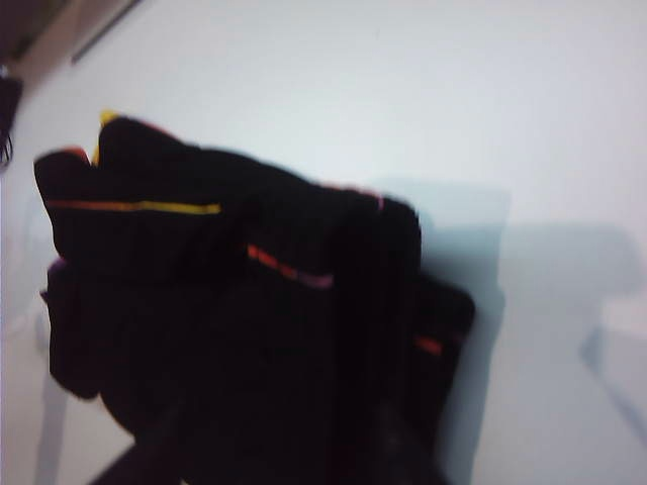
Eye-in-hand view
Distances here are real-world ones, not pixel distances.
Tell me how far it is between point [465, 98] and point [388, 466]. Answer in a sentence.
The real-world distance between point [465, 98] and point [388, 466] is approximately 0.164 m.
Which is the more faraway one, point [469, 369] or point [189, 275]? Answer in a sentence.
Comparing how far point [469, 369] and point [189, 275] are from the camera, the farther is point [189, 275].
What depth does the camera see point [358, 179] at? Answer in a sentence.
The distance between the camera and point [358, 179] comes out to 0.232 m.
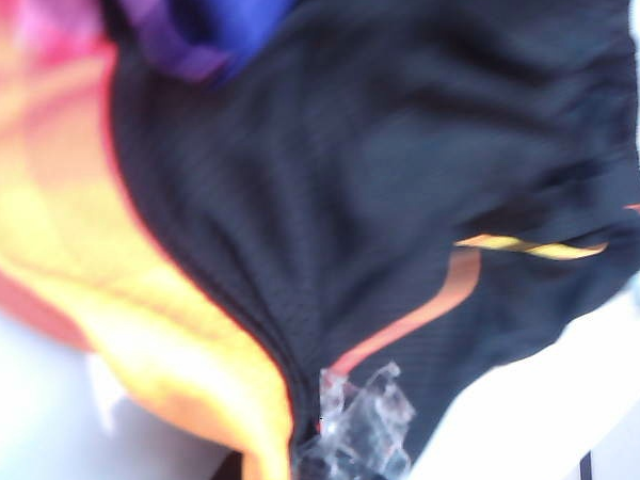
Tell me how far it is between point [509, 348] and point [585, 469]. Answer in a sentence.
The real-world distance between point [509, 348] and point [585, 469] is approximately 0.166 m.
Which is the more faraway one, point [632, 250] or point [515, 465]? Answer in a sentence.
Comparing how far point [632, 250] and point [515, 465] are from the camera, the farther is point [632, 250].
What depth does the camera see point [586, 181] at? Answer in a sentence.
The distance between the camera and point [586, 181] comes out to 0.256 m.
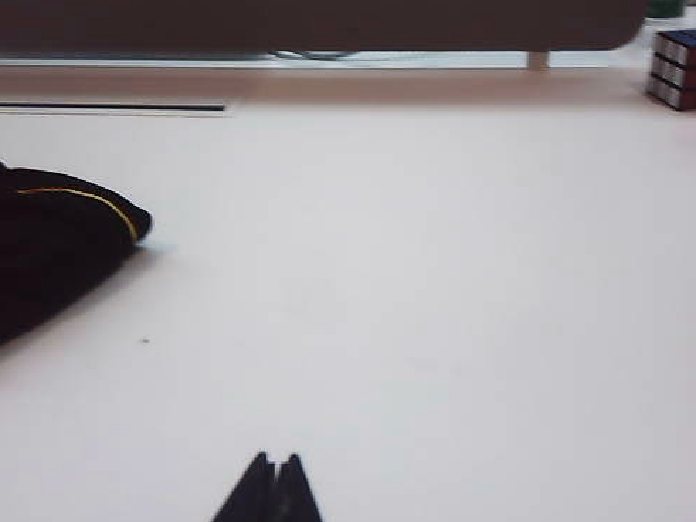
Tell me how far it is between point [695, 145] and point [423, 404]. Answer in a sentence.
The real-world distance between point [695, 145] and point [423, 404] is approximately 0.369 m.
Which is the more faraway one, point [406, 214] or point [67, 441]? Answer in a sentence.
Comparing how far point [406, 214] and point [67, 441] are from the camera, the farther is point [406, 214].
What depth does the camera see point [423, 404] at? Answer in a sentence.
The distance between the camera and point [423, 404] comes out to 0.300 m.
